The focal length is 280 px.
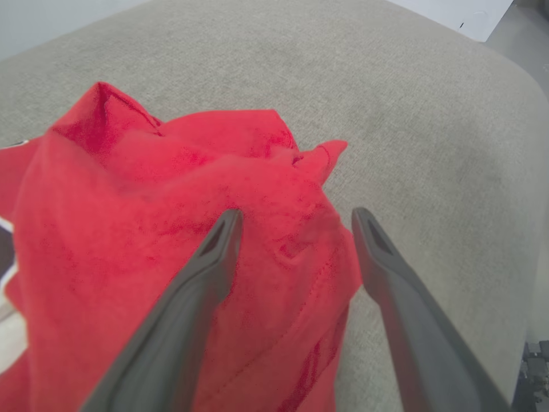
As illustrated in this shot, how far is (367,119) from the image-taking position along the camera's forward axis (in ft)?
0.724

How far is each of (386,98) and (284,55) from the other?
0.338 feet

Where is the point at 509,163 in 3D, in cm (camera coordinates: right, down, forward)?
(21.0, -3.8, 22.3)

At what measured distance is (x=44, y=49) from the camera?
257 millimetres

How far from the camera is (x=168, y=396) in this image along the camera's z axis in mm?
57

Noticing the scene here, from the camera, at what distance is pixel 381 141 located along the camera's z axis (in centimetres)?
21.1

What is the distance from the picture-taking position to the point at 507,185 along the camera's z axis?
0.694 feet

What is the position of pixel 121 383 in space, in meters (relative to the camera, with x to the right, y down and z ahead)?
(-0.029, 0.034, 0.056)

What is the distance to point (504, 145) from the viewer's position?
0.762ft

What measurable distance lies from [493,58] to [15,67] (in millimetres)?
496

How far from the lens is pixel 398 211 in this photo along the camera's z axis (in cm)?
18.2

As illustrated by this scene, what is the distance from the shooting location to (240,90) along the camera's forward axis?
0.226m

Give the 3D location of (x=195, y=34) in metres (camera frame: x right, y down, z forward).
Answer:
(-0.076, -0.166, 0.271)

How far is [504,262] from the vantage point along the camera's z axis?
0.586 ft

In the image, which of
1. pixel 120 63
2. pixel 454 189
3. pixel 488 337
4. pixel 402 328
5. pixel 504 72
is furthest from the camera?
pixel 504 72

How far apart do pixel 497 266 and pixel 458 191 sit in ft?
0.195

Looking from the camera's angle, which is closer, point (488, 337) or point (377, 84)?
point (488, 337)

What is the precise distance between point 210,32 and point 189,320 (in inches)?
11.33

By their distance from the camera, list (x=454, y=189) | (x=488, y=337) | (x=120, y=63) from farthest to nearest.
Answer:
1. (x=120, y=63)
2. (x=454, y=189)
3. (x=488, y=337)

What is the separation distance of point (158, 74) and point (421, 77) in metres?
0.246

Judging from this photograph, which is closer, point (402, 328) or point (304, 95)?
point (402, 328)

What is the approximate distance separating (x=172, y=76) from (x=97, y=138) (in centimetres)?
9.7

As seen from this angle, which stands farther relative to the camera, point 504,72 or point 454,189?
point 504,72
